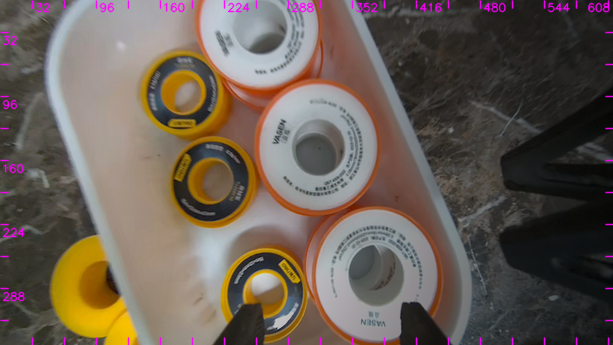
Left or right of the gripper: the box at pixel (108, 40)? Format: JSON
{"value": "left"}

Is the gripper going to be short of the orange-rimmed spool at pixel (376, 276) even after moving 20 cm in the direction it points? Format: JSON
{"value": false}

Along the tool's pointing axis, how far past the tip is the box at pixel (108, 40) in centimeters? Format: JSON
{"value_cm": 11.1}

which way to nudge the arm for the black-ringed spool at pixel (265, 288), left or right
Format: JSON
{"value": "left"}

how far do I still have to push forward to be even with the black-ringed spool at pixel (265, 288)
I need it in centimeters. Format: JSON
{"value_cm": 6.9}

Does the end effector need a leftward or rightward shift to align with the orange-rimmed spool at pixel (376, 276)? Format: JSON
{"value": "right"}

